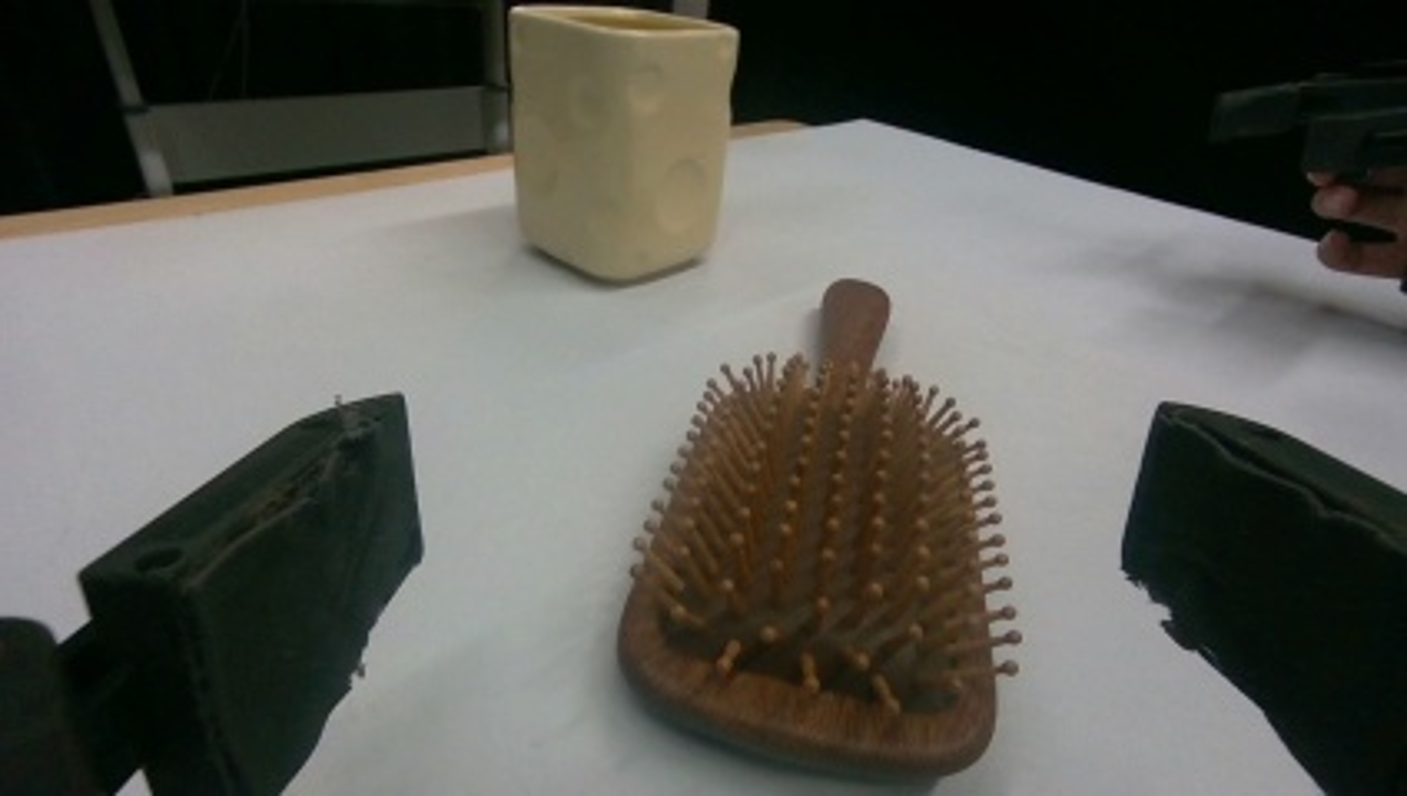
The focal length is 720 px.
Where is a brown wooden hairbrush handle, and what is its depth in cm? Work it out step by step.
Location: (857, 303)
Edge pixels: (819, 315), (884, 332)
Size in the image = sqrt((884 - 819)**2 + (332 - 315)**2) = 67 px
Real size ~ 2.7 cm
Depth = focal length * real size / size in the image = 720 * 2.7 / 67 = 29.0 cm
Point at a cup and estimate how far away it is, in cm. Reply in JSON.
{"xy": [622, 71], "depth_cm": 28.7}
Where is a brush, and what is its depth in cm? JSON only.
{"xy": [808, 638], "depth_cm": 14.9}
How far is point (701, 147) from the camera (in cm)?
33.3
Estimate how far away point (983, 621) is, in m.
0.163
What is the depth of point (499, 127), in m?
1.916
